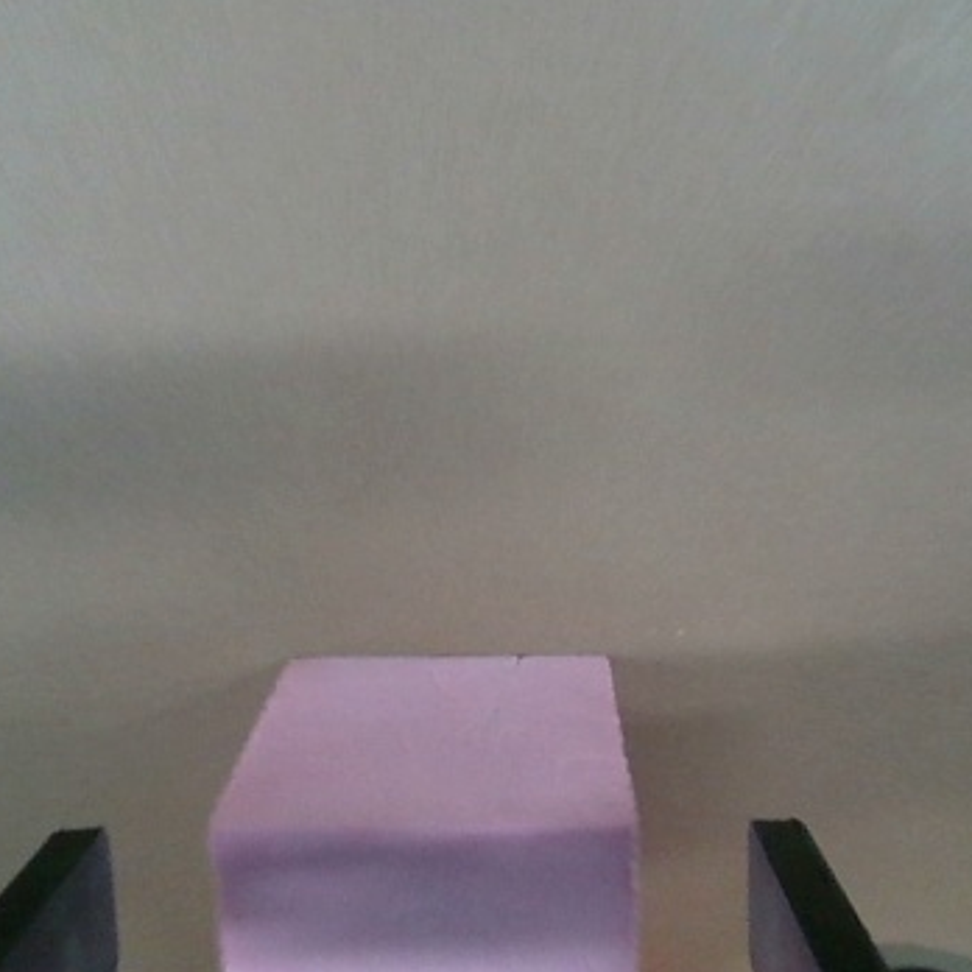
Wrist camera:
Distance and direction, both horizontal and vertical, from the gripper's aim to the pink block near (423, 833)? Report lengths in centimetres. left 0.1, up 0.9
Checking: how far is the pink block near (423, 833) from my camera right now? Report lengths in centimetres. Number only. 14.6
